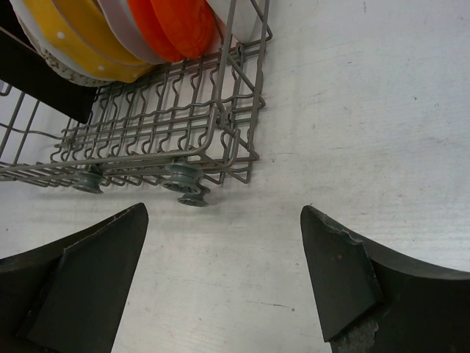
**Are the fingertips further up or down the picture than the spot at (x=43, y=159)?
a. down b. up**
a

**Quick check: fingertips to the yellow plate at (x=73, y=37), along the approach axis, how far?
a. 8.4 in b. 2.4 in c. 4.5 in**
a

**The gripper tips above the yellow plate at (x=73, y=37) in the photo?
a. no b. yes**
a

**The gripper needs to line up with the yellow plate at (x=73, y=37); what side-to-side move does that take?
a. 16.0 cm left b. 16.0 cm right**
a

